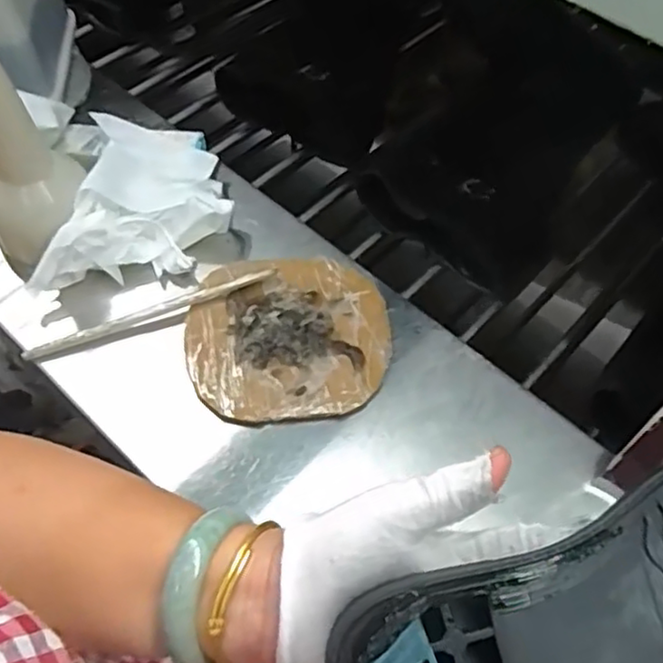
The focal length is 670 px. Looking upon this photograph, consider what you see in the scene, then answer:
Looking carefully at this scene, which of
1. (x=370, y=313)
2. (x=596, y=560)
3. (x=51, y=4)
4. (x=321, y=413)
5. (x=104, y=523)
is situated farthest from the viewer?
(x=51, y=4)

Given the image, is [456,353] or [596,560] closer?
[596,560]

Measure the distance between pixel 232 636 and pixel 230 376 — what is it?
23.1 centimetres

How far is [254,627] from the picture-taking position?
0.28 metres

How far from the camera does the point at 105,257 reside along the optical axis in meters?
0.53

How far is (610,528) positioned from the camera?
0.27 metres

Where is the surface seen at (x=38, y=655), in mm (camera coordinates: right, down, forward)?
(-109, 120, 248)

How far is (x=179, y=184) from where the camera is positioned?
550mm

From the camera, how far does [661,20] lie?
0.30 metres

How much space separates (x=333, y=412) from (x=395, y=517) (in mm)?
212

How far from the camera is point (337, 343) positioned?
505mm

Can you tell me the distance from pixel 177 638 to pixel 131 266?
32.9 cm

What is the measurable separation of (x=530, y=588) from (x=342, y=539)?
0.246ft

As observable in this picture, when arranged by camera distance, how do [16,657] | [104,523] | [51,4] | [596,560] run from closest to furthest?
1. [16,657]
2. [596,560]
3. [104,523]
4. [51,4]

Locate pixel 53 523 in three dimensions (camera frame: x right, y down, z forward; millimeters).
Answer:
(-127, 88, 306)

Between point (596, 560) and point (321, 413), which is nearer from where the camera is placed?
point (596, 560)

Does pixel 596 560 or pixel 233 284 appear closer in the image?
pixel 596 560

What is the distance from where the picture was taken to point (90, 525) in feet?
0.99

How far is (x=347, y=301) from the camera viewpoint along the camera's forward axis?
53.2 cm

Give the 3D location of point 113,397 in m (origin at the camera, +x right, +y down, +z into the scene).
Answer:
(-0.300, 0.090, 0.919)

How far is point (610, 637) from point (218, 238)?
0.42 metres

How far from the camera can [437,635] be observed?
0.826 ft

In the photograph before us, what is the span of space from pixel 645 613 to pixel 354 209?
72.3cm
